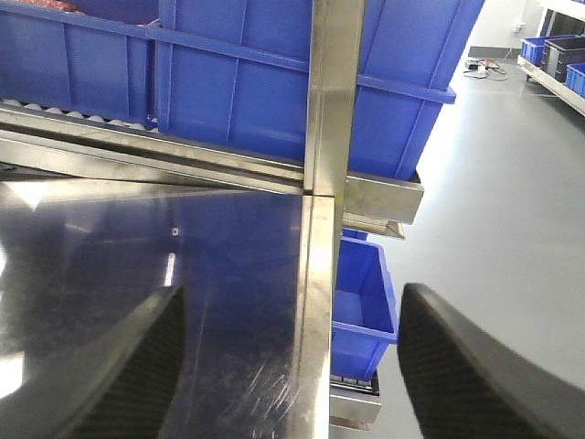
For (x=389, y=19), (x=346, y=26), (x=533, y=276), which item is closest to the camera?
(x=346, y=26)

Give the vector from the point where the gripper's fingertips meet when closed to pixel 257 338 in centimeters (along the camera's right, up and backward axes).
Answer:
(-3.4, -10.4, -33.1)

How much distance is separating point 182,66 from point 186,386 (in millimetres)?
495

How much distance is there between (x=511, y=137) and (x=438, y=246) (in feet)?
5.036

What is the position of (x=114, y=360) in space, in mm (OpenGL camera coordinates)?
(-31, -28, -80)

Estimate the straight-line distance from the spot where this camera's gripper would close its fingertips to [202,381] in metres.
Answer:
0.323

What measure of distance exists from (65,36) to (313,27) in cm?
42.8

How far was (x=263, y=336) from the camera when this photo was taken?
0.454 metres

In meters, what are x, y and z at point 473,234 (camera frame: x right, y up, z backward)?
(0.862, -0.146, -2.159)

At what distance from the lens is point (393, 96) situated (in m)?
0.714

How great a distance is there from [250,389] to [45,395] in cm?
35.7

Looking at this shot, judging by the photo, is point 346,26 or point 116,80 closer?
point 346,26

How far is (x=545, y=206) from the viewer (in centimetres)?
238.8

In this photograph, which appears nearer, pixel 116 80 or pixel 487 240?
pixel 116 80

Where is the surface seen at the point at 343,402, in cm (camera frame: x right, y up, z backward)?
(12.4, -48.1, -110.0)

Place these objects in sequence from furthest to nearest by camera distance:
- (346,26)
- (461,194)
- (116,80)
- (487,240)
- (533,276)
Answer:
(461,194)
(487,240)
(533,276)
(116,80)
(346,26)

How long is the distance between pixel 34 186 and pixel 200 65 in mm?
309

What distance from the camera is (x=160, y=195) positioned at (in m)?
0.685

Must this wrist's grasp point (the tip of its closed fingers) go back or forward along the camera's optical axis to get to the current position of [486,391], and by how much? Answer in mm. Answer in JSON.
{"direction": "back", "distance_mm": 46}

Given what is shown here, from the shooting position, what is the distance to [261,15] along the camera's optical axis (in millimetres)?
667

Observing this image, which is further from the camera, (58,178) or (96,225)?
(58,178)

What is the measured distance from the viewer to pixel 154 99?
804mm

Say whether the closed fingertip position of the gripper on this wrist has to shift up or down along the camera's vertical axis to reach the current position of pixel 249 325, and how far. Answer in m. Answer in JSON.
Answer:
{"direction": "down", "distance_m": 0.095}

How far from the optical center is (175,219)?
0.630 metres

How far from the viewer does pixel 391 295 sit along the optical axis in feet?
4.050

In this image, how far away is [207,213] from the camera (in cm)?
64.9

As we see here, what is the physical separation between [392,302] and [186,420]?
0.916 meters
